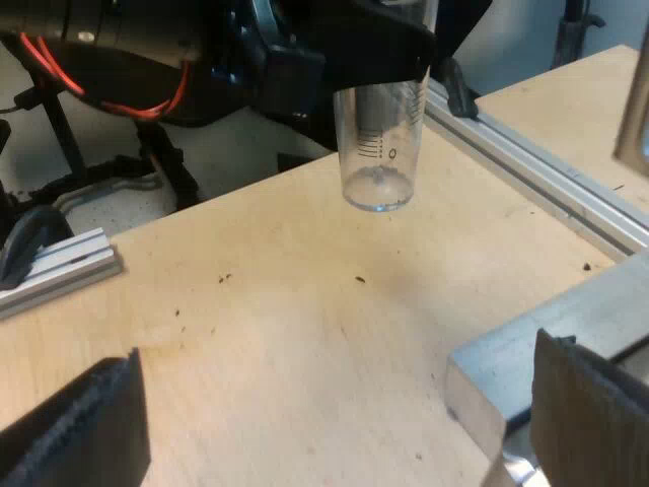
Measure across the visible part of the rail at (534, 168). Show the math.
Actual size ≈ 4.0 cm
Edges: (519, 192), (546, 151)
Size in pixels = √((546 − 519)² + (192 − 151)²) = 49 px
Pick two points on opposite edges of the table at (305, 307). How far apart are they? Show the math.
Actual size ≈ 36.3 cm
Edges: (41, 307), (528, 307)
Size in pixels = 528 − 41 = 487 px
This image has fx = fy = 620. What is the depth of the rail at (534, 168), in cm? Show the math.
Distance from the camera = focal length × actual size / size in pixels = 620 × 4.0 / 49 = 50.6 cm
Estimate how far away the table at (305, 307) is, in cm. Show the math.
Distance from the camera = focal length × actual size / size in pixels = 620 × 36.3 / 487 = 46.2 cm
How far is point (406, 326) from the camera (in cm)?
43.8
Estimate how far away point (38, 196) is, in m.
1.64
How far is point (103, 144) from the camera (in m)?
1.82
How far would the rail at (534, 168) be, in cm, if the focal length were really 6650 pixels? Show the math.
Distance from the camera = focal length × actual size / size in pixels = 6650 × 4.0 / 49 = 542.9 cm
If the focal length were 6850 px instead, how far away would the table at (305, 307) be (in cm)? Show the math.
Distance from the camera = focal length × actual size / size in pixels = 6850 × 36.3 / 487 = 510.6 cm
